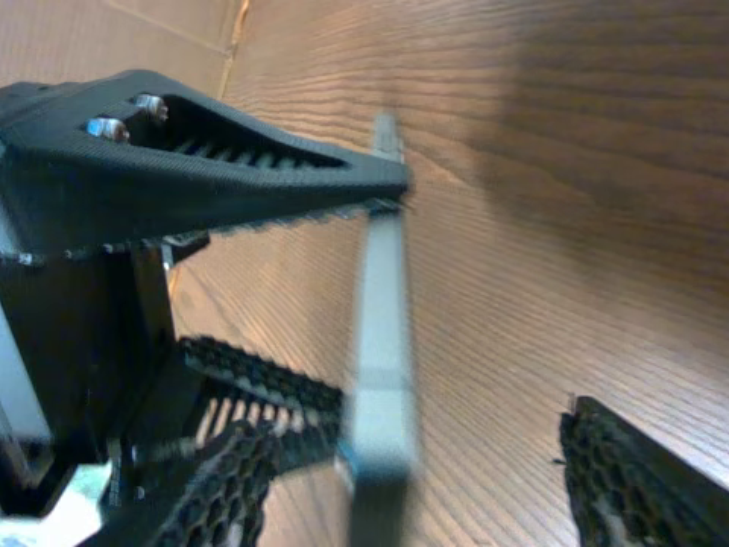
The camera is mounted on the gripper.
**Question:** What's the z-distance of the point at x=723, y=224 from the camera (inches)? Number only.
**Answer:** 6.4

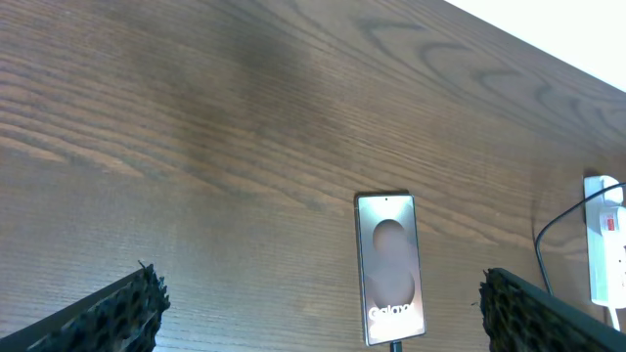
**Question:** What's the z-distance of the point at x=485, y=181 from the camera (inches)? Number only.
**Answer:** 17.7

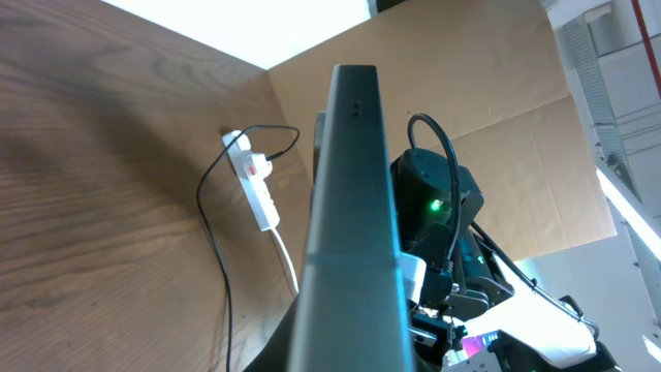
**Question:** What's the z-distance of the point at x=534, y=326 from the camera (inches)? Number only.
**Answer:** 13.2

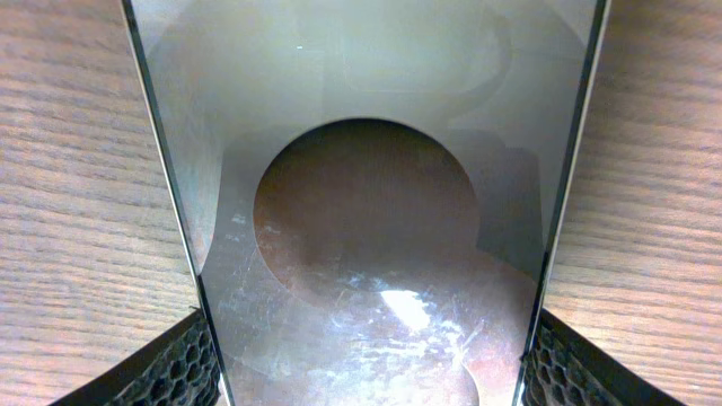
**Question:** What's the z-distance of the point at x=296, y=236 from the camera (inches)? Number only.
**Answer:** 3.1

